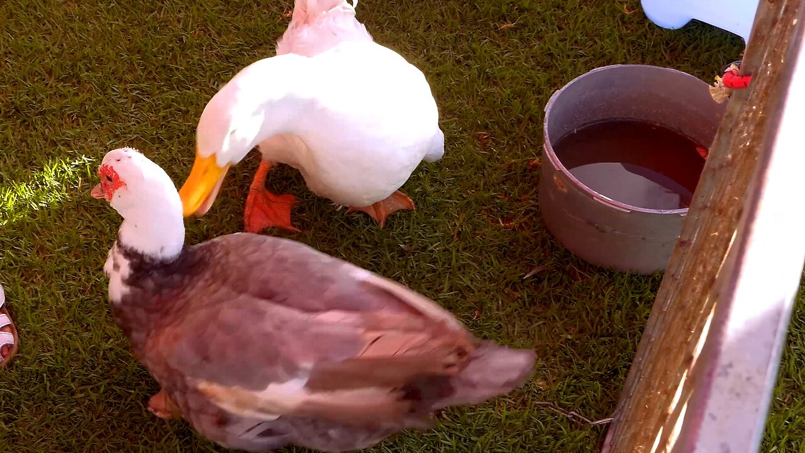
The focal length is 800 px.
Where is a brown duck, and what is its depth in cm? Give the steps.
Pixel: (282, 332)
Edges: (109, 261), (502, 393)
Apparent span = √((502 − 109)² + (393 − 261)²) = 415 px
Real span ≈ 50.8 cm
Distance = focal length × real span ÷ apparent span = 800 × 50.8 ÷ 415 = 97.9 cm
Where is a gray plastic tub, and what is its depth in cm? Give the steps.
Pixel: (597, 211)
Edges: (592, 263), (646, 66)
Apparent span = √((646 − 592)² + (263 − 66)²) = 204 px
Real span ≈ 32.6 cm
Distance = focal length × real span ÷ apparent span = 800 × 32.6 ÷ 204 = 127.8 cm
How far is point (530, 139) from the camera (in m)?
1.473
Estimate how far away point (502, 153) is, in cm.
145.7
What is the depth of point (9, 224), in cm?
136.4
